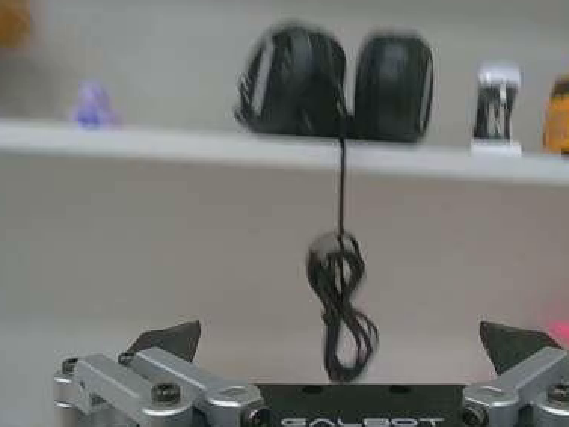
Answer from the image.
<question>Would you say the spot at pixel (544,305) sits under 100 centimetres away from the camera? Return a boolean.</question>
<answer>true</answer>
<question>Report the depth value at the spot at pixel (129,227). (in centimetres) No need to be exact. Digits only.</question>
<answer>66</answer>
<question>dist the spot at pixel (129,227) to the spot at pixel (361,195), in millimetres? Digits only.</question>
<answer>260</answer>
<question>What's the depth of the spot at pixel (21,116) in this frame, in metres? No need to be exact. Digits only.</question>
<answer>0.65</answer>
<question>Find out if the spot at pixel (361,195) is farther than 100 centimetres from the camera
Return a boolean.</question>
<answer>false</answer>
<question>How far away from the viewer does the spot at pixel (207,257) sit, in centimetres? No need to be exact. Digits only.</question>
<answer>66</answer>
